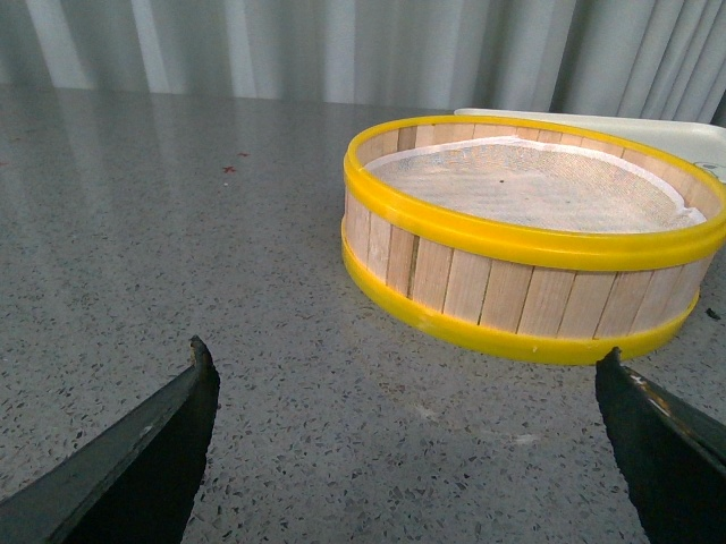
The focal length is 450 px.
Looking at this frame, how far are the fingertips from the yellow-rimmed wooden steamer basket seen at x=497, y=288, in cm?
about 11.3 centimeters
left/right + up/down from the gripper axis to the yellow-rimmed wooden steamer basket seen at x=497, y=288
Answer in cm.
right by 5.1 centimeters, then down by 3.5 centimeters
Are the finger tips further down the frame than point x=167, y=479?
no
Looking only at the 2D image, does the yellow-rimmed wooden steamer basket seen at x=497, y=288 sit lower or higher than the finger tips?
higher
